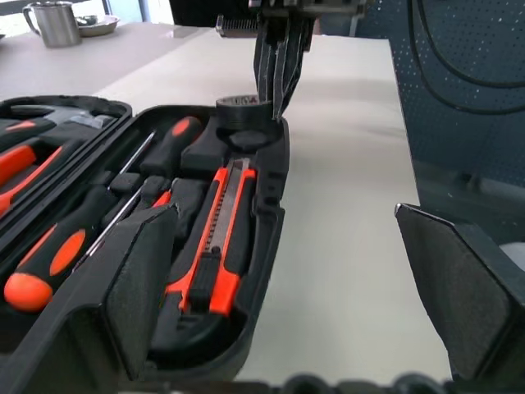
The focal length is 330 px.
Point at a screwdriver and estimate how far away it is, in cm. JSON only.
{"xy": [46, 266], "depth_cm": 17.0}
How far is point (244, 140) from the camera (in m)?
0.28
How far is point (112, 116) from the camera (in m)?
0.33
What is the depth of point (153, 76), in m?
0.48
